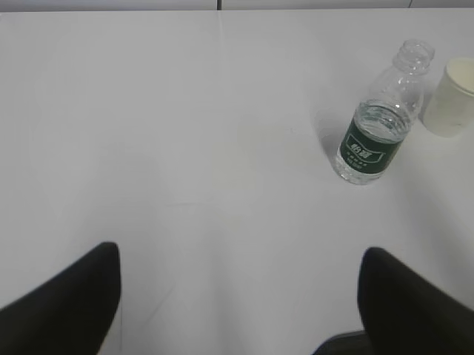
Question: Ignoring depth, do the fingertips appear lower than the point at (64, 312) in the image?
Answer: No

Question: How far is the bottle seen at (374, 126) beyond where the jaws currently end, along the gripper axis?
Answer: 26.2 cm

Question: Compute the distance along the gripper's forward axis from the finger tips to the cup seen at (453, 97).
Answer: 35.6 cm

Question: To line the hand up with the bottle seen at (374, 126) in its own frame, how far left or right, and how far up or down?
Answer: 13.6 cm right, 2.4 cm down

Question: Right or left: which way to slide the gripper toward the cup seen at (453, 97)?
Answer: Right

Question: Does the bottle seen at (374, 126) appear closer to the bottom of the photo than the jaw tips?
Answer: No

